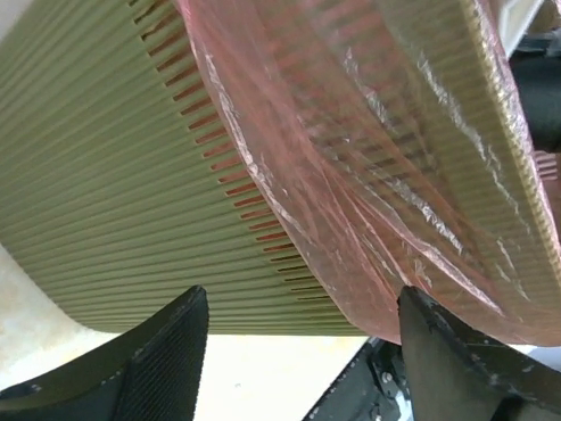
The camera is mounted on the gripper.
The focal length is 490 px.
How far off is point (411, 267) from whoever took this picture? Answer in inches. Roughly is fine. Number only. 6
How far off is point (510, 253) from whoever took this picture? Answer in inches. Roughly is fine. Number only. 5
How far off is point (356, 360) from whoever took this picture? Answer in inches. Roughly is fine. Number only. 23
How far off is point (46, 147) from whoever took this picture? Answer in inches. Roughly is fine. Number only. 9
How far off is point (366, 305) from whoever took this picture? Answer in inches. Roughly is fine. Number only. 7
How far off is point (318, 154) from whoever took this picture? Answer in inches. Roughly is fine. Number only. 6
